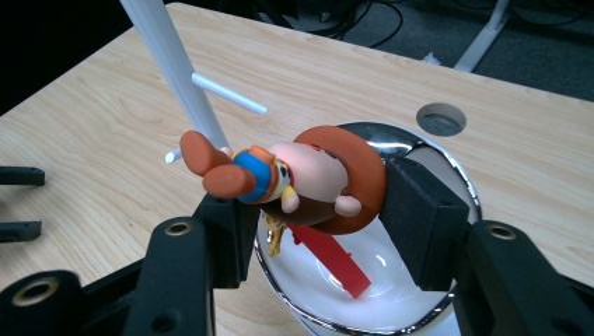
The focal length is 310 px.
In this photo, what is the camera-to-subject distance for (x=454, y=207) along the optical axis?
70mm

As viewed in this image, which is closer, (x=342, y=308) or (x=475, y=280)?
(x=475, y=280)

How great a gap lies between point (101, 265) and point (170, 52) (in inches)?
8.61

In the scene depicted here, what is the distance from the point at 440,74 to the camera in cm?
35.8

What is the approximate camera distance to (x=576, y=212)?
0.247m

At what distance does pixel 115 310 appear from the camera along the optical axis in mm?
62

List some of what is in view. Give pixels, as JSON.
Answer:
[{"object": "bowl", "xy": [420, 294]}, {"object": "red strip", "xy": [329, 255]}]

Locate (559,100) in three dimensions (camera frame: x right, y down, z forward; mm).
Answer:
(273, -70, 314)

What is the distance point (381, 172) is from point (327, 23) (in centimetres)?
160.4

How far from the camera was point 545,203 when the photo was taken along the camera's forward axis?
0.835ft

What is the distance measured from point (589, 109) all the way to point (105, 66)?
631 millimetres

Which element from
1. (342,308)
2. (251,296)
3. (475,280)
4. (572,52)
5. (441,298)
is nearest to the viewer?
(475,280)

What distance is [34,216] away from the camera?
0.330m

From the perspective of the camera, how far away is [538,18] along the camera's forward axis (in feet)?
4.435

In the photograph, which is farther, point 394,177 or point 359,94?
point 359,94

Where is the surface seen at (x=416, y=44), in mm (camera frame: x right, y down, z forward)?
(544, -559, 1370)

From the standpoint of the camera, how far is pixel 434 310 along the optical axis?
14.9 cm

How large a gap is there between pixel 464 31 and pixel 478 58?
0.237 meters
